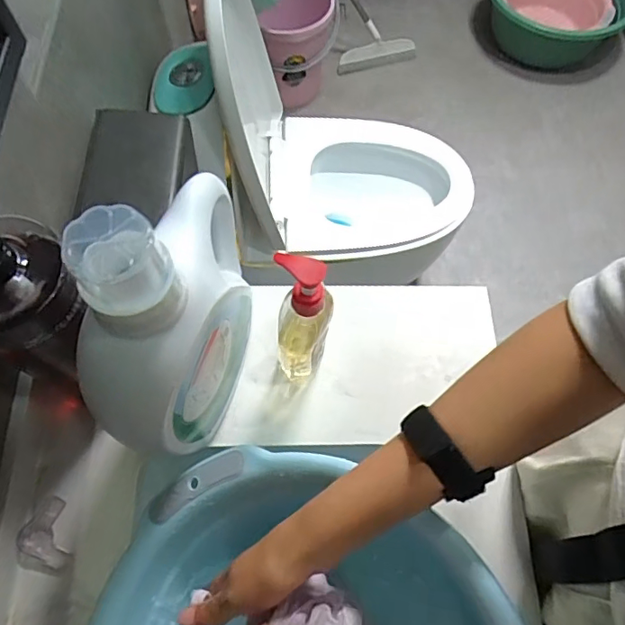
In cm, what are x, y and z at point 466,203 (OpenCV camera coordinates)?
(37.2, -26.3, 125.6)

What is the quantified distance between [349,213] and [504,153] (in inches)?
37.42

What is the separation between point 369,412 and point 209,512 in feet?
0.629

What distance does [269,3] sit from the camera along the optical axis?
130.3cm

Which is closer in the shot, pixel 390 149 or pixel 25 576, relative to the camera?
pixel 25 576

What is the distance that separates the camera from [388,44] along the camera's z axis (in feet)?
6.558

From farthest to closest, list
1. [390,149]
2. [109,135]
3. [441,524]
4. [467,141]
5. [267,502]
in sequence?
[467,141] > [390,149] > [109,135] > [267,502] > [441,524]

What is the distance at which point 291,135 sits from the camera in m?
1.218

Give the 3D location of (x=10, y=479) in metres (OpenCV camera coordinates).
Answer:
(-0.283, 0.156, 0.485)

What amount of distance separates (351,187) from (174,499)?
39.28 inches

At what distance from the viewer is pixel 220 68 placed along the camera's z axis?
0.735 metres

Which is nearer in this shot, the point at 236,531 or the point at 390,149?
the point at 236,531

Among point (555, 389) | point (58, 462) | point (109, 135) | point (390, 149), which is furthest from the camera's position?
point (390, 149)

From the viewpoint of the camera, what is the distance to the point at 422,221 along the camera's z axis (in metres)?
1.236

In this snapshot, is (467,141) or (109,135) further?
(467,141)

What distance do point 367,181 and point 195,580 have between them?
3.407ft

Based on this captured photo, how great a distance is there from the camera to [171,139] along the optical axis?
0.668 metres

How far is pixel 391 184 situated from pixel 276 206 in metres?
0.337

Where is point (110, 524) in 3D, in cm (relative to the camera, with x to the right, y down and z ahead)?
(-19.6, 20.6, 50.2)

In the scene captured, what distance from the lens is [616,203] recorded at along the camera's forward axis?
6.552 feet

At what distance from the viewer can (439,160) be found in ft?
4.049

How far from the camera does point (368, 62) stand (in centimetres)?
201.5

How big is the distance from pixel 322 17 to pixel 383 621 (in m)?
1.622
